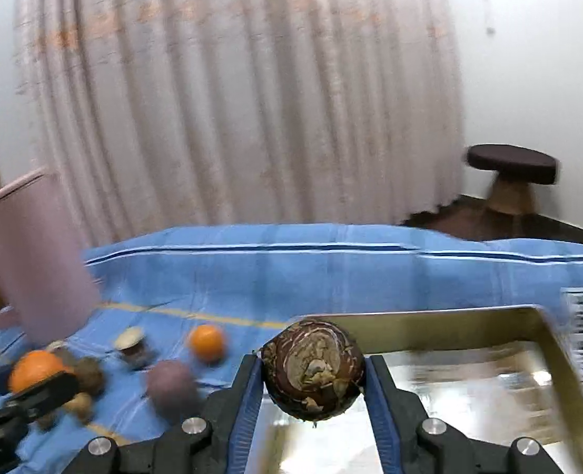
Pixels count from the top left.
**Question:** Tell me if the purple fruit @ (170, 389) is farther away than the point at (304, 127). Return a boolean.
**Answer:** False

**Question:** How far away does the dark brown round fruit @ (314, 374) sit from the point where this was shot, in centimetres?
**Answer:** 10.2 centimetres or so.

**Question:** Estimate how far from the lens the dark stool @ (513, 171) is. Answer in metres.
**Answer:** Roughly 1.461 metres.

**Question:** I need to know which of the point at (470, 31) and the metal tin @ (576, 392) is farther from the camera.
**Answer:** It would be the point at (470, 31).

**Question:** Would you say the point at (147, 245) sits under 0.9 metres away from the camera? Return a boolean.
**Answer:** True

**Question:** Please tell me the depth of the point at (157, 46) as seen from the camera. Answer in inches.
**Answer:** That's 33.2 inches.

